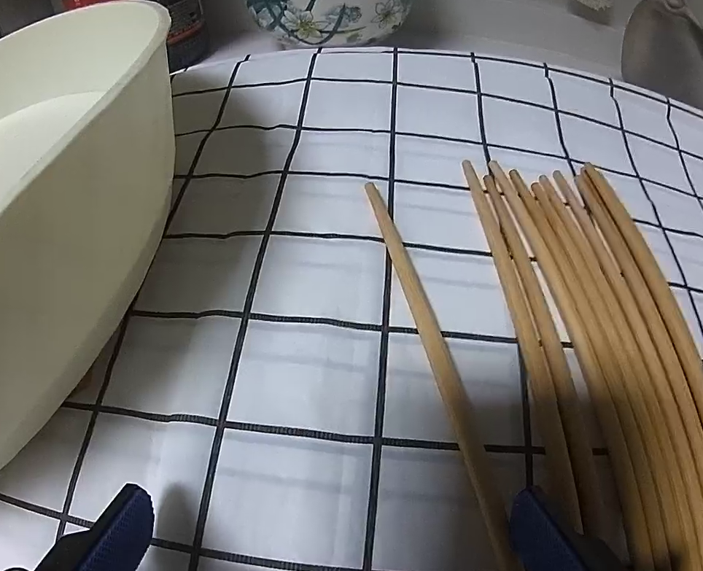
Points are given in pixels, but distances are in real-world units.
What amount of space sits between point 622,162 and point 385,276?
16.9cm

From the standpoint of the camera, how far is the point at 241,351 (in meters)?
0.14

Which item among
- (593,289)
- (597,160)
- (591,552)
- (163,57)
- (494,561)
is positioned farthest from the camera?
(597,160)

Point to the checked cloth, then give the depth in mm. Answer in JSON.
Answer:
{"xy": [303, 387], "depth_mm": 134}

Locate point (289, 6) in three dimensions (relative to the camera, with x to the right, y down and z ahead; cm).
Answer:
(-3.4, -17.0, 23.0)

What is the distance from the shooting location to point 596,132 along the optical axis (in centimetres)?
22.6

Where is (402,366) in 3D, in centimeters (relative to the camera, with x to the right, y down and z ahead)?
(1.6, 2.5, 13.9)

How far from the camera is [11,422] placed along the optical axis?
95 millimetres

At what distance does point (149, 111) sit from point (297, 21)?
0.16 metres

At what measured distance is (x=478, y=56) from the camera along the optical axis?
9.61 inches

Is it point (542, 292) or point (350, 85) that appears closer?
point (542, 292)

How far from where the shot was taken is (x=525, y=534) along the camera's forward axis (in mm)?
91

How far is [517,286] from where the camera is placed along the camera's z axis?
15.7cm

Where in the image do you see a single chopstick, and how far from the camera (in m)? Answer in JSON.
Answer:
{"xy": [426, 329], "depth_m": 0.146}

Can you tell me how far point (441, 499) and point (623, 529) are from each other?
6.1 centimetres

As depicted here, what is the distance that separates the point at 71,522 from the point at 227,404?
0.209 ft

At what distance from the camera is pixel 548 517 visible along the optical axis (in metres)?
0.08

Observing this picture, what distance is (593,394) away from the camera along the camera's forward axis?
0.13 meters
